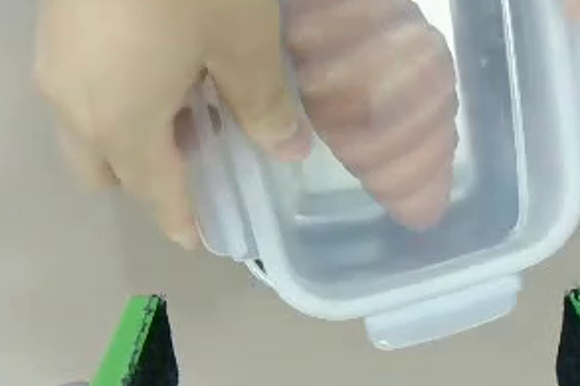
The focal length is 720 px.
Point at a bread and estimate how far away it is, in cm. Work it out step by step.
Position in the image: (375, 90)
Endpoints: (304, 100), (450, 57)
Apparent size = √((450 - 304)² + (100 - 57)²) = 152 px
Actual size ≈ 6.0 cm
Depth = focal length · actual size / apparent size = 720 · 6.0 / 152 = 28.4 cm
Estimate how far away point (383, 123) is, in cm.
27.8
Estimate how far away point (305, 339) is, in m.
0.38
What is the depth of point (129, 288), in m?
0.37
